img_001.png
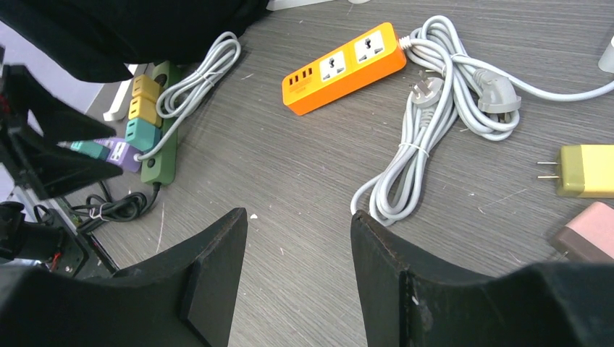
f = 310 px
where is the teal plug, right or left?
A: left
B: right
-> A
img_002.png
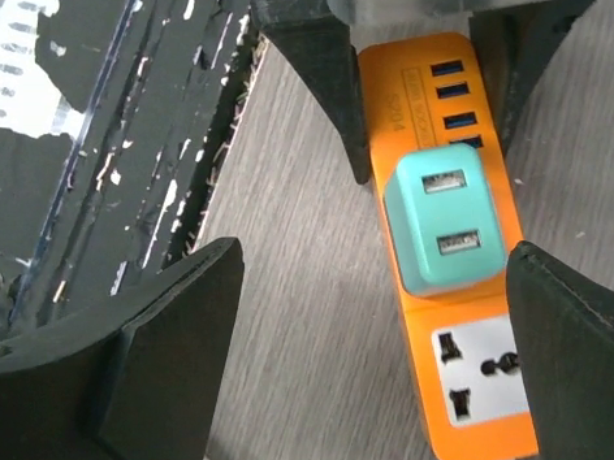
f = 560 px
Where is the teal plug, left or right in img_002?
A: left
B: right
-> B
